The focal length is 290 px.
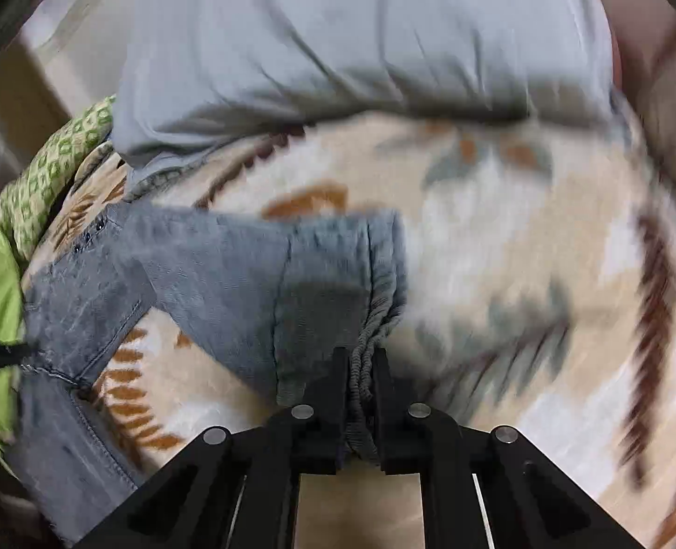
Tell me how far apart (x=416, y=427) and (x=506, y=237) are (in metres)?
0.139

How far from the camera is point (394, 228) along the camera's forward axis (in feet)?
0.549

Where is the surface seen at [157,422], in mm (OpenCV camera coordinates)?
(-129, 102, 152)

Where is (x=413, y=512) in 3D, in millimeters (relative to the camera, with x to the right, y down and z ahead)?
(34, 116, 99)

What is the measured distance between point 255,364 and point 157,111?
0.293 metres

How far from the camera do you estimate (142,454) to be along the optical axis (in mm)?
139

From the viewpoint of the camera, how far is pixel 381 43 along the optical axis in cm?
16.8

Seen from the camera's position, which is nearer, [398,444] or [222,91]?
[398,444]

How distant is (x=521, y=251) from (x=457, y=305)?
2.25 inches

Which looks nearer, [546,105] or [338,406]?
[338,406]

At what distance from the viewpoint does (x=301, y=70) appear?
193 mm

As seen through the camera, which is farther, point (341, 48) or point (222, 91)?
point (222, 91)

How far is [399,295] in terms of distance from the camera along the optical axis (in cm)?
15.4

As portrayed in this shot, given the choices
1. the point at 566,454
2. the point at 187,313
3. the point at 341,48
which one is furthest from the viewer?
the point at 341,48

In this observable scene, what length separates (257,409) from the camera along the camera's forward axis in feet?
0.478

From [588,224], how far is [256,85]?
29.1 centimetres

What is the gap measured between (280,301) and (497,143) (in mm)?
216

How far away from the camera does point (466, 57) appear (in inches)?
6.07

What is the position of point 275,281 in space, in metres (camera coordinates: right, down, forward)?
(-0.036, 0.004, 0.161)

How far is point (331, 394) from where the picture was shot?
0.087 meters

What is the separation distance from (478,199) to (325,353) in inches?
5.64

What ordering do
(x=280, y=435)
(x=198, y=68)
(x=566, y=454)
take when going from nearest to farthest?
(x=280, y=435) → (x=566, y=454) → (x=198, y=68)

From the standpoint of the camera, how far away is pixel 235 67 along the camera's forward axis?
20.2 centimetres
